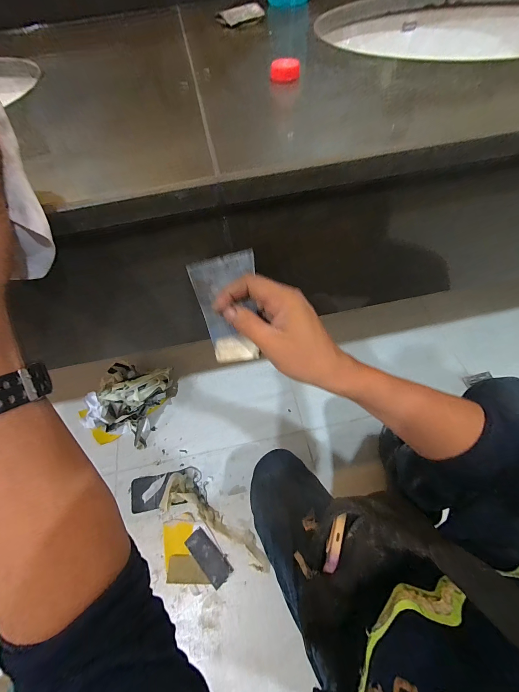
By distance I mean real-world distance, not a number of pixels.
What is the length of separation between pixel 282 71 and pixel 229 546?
0.958 metres

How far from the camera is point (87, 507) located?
0.676ft

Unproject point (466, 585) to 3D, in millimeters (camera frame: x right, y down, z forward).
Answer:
(172, 199, 229)

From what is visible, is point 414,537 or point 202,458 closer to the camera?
point 414,537

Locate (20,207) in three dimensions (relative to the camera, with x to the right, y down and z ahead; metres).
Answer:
(-0.159, -0.092, 0.184)

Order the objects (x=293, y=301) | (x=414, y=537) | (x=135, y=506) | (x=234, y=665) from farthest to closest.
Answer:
(x=135, y=506) > (x=234, y=665) > (x=414, y=537) > (x=293, y=301)

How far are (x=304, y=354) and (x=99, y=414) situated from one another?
81.2 centimetres

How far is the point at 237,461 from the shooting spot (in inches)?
34.21

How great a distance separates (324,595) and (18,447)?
1.230 feet

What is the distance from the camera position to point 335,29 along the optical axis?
0.454m

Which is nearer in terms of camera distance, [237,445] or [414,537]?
[414,537]

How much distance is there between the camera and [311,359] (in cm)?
25.7

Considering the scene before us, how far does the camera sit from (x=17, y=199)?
0.182 metres

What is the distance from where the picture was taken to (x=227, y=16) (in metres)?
0.396

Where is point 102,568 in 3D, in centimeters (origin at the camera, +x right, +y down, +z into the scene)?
(-11.5, 16.3, 20.1)

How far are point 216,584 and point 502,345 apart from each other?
127.4cm

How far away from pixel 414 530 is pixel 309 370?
21.6cm

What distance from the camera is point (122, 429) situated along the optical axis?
93.0 cm

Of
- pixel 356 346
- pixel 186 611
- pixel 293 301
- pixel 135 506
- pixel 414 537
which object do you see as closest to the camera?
pixel 293 301

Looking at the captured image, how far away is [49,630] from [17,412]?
142mm

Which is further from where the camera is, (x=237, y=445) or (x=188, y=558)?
(x=237, y=445)

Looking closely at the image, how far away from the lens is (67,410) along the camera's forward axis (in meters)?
0.952

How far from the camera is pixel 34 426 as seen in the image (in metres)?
0.187
